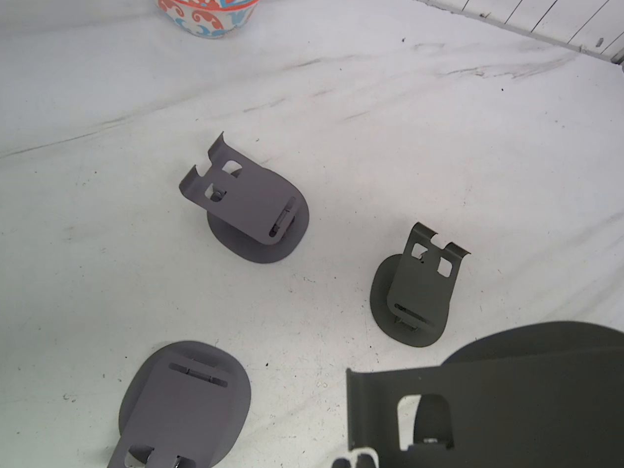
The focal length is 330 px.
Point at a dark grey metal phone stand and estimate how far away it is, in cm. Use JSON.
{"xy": [258, 213], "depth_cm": 27.1}
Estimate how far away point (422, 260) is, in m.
0.31
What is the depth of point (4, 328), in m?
0.22
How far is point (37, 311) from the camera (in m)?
0.22
